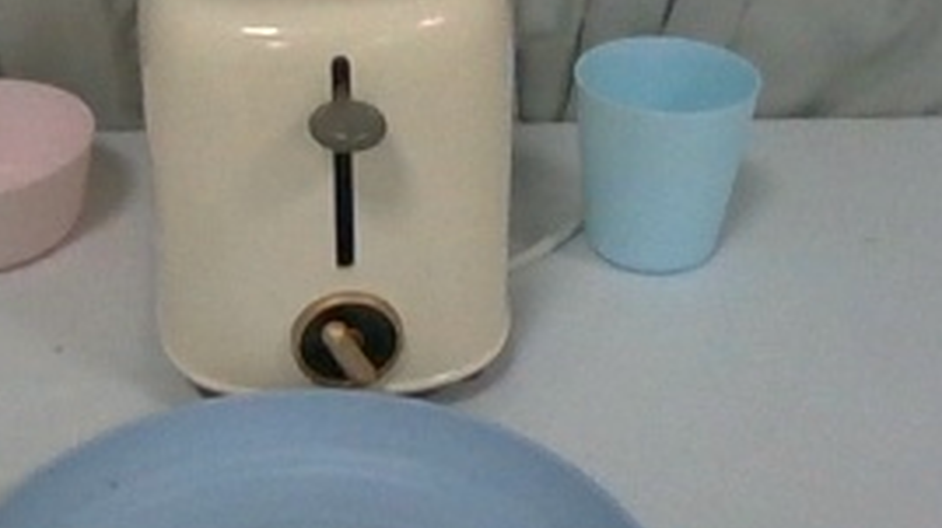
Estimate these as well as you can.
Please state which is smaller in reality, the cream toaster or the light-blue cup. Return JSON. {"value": "light-blue cup"}
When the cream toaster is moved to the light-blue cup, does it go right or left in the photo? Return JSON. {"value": "right"}
